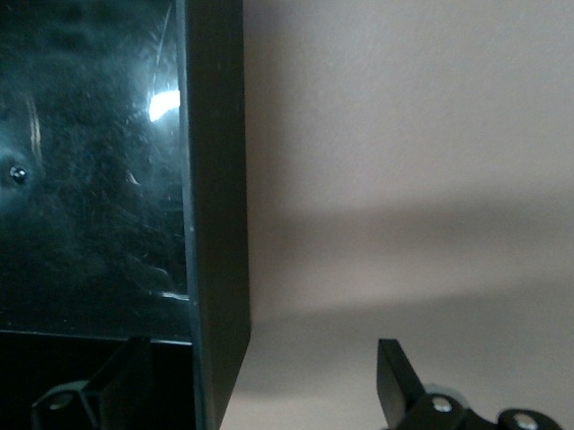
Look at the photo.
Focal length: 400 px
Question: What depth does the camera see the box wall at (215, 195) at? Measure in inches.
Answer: 6 inches

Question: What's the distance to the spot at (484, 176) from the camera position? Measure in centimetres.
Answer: 21 centimetres

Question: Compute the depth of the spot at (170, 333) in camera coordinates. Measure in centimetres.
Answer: 25 centimetres

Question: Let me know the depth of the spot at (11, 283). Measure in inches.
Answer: 10 inches

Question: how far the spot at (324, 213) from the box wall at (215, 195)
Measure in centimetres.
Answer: 9 centimetres

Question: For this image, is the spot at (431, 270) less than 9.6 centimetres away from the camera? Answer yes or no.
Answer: no

